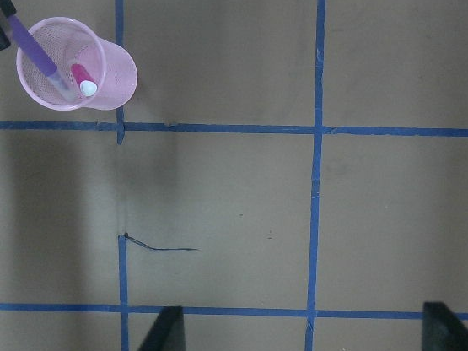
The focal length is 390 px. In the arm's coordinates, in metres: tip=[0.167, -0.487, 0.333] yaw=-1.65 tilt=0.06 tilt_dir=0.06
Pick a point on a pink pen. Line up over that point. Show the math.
Pink pen: at (87, 83)
Where the gripper would land: (284, 203)
Gap right in the picture ~ -0.186 m
Gap up in the picture ~ 0.135 m
Picture right, in the arm's axes = (cos(yaw), sin(yaw)) = (cos(-1.65), sin(-1.65)) = (-0.079, -0.997)
Picture up, in the arm's axes = (-sin(yaw), cos(yaw)) = (0.997, -0.079)
Move = gap right * picture right + gap up * picture up = -0.186 * (-0.079, -0.997) + 0.135 * (0.997, -0.079) = (0.149, 0.175) m
Goal = tip + move = (0.167, -0.487) + (0.149, 0.175) = (0.316, -0.312) m
Length of the move = sqrt(0.149**2 + 0.175**2) = 0.230 m
Lined up before the move (within 0.02 m)? 0.230 >= 0.02, so no
